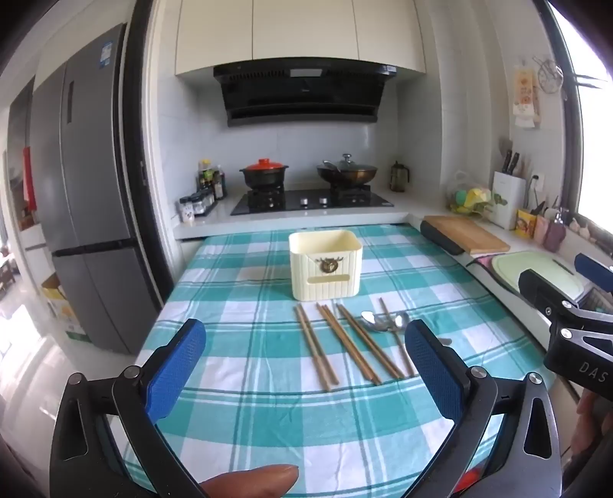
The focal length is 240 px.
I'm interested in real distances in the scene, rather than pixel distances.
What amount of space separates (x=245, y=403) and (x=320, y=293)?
302 millimetres

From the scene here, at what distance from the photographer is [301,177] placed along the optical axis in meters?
1.431

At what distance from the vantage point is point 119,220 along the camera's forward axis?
78.9 cm

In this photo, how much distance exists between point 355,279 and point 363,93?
1.116 m

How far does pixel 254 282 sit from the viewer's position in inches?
24.76

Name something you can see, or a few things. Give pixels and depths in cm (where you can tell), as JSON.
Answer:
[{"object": "grey fridge", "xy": [84, 191]}, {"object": "cream utensil holder", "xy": [326, 264], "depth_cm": 50.5}, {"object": "teal checked tablecloth", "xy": [238, 383], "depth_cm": 34.6}]

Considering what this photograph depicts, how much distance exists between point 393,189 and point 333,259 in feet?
3.587

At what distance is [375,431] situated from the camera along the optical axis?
0.255 metres

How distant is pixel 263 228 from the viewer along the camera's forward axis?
937 mm

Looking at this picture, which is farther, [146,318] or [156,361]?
[146,318]

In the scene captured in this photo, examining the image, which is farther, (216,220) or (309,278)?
(216,220)

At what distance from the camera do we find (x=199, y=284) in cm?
62.6

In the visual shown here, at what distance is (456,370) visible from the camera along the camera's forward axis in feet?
0.213

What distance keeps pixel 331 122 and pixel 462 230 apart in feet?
3.311

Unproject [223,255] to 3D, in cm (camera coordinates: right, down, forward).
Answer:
(-27.6, 0.7, 78.0)

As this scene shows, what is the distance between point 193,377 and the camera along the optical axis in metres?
0.347

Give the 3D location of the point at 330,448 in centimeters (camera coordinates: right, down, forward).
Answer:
(3.5, 26.4, 24.0)

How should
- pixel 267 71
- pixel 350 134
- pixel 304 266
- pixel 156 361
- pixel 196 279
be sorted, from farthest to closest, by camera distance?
pixel 350 134, pixel 267 71, pixel 196 279, pixel 304 266, pixel 156 361
